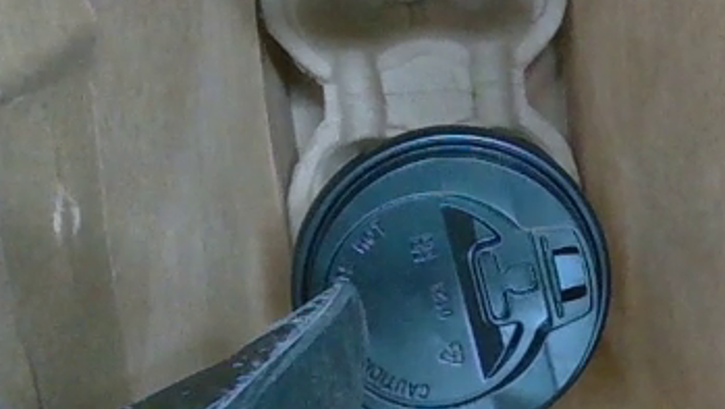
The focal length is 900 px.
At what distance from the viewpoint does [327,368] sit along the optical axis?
128mm

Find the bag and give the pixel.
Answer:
(709, 15)

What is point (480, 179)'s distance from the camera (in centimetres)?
22.4

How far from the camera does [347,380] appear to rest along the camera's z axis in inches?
5.38

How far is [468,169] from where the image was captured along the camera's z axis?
22.4cm
